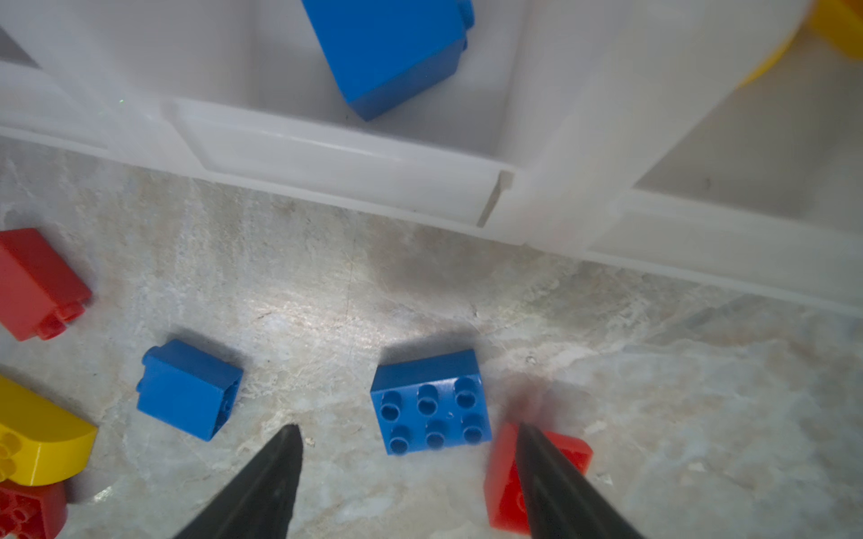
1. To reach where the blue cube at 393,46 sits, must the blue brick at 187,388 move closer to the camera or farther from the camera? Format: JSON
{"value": "closer"}
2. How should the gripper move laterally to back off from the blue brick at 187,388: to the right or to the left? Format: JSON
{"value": "right"}
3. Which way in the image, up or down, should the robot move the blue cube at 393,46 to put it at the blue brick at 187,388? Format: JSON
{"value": "down"}
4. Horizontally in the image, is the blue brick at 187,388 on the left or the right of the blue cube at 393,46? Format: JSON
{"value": "left"}
